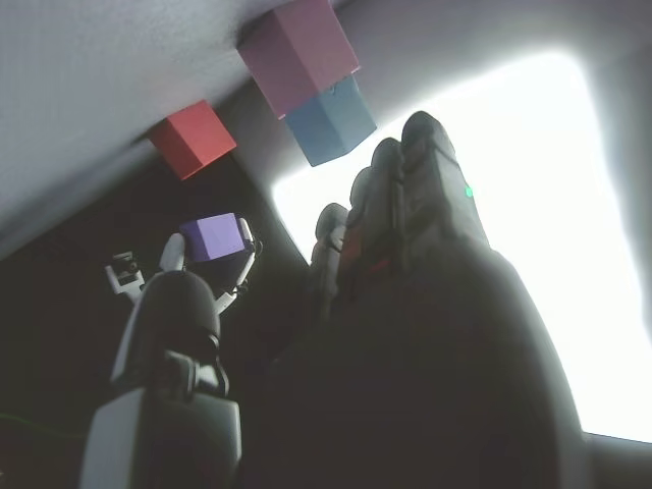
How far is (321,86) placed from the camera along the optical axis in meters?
0.264

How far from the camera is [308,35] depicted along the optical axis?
257 millimetres

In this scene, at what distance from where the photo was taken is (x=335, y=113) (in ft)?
0.905

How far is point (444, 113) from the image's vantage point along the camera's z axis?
0.409m

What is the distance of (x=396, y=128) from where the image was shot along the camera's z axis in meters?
0.450

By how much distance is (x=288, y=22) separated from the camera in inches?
9.64
